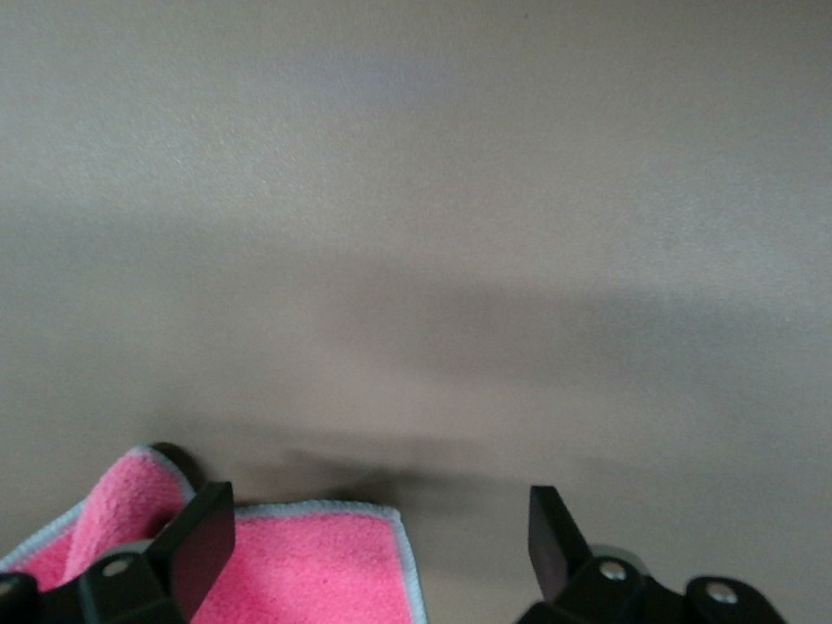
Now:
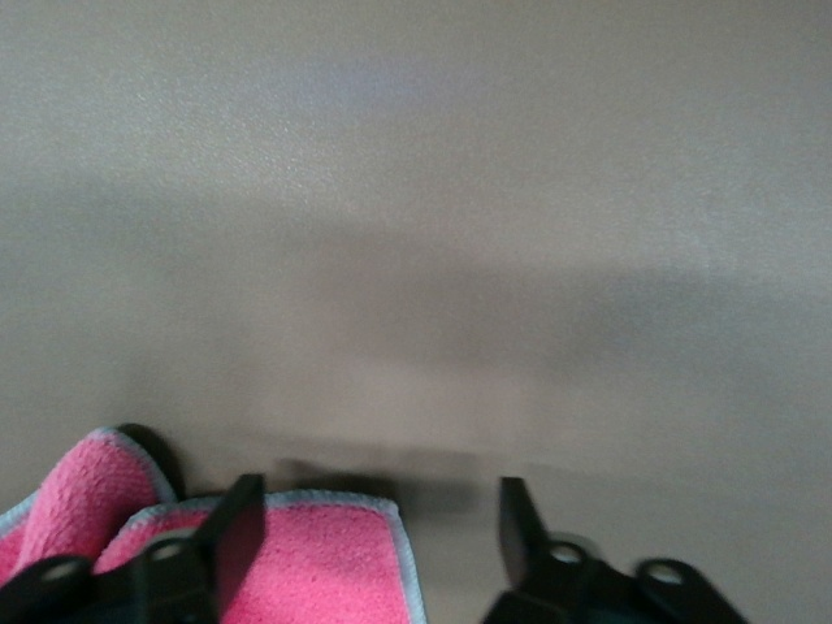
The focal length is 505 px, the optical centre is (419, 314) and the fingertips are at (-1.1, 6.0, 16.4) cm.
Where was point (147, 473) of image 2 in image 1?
[179, 486]
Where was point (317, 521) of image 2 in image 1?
[328, 529]
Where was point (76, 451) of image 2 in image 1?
[117, 467]
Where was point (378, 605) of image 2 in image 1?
[383, 604]
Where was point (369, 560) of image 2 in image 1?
[375, 563]
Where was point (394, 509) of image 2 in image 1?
[397, 516]
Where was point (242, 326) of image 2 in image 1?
[254, 346]
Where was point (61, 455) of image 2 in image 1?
[105, 470]
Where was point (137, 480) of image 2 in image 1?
[171, 492]
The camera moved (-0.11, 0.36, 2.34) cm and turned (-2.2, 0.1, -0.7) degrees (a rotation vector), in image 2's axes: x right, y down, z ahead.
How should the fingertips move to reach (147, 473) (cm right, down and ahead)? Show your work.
Match in image 1: (179, 486)
Lens distortion: small
Without the rotation = (179, 486) rotated by (2.2, -0.1, 0.7) degrees = (179, 462)
Shift in x = 179 - 147 = 32 px
Pixels from centre = 179 - 419 = -240 px
Depth = (focal length · move right - pixels from centre · move ahead) / shift = (505 · (-0.11) - (-240) · 2.34) / 32 = (-55.55 - (-561.6)) / 32 = 506.05 / 32 = 15.8 cm
Right of the camera ≈ -8.6 cm
Down from the camera ≈ 5.1 cm
Offset = (right, down, depth) - fingertips = (-8.6, 5.1, 15.8) - (-1.1, 6.0, 16.4) = (-7.5, -0.9, -0.6) cm
If I closed now, would that point be between the fingertips? no
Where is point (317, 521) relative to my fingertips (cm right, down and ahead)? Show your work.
Match in image 1: (328, 529)
Lens distortion: small
Without the rotation = (328, 529) rotated by (2.2, -0.1, 0.7) degrees = (326, 505)
Shift in y = 505 - 521 = -16 px
Pixels from centre = 505 - 314 = 191 px
Depth = (focal length · move down - pixels from centre · move ahead) / shift = (505 · 0.36 - 191 · 2.34) / (-16) = (181.8 - 446.94) / (-16) = -265.14 / (-16) = 16.6 cm
Right of the camera = (x - centre x) · depth / focal length = (317 - 419) · 16.6 / 505 = -3.4 cm
Down from the camera = (y - centre y) · depth / focal length = (521 - 314) · 16.6 / 505 = 6.8 cm
Offset = (right, down, depth) - fingertips = (-3.4, 6.8, 16.6) - (-1.1, 6.0, 16.4) = (-2.3, 0.8, 0.2) cm
If I closed now, would that point be between the fingertips? maybe
